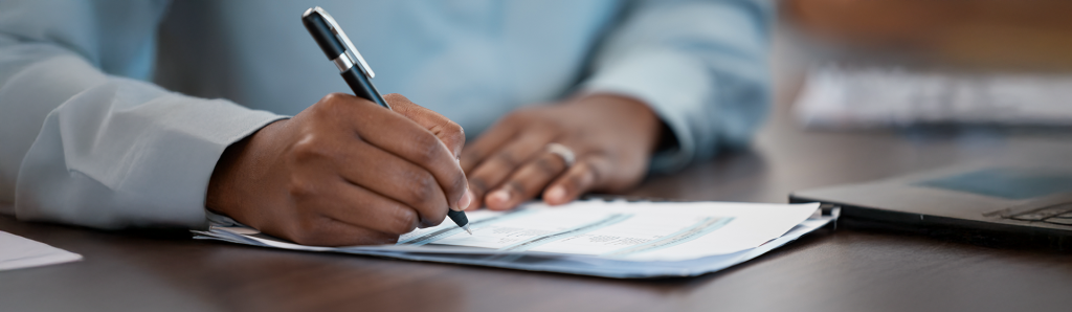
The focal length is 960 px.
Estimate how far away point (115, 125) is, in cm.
45.8
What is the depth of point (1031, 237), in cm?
41.2
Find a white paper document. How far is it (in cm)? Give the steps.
Pixel: (589, 235)
Opposite edges: (199, 235), (825, 222)
Size in pixels = √((825 − 199)² + (235 − 222)²) = 626 px
Actual size ≈ 27.0 cm
Depth = focal length × actual size / size in pixels = 960 × 27.0 / 626 = 41.4 cm
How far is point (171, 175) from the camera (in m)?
0.44
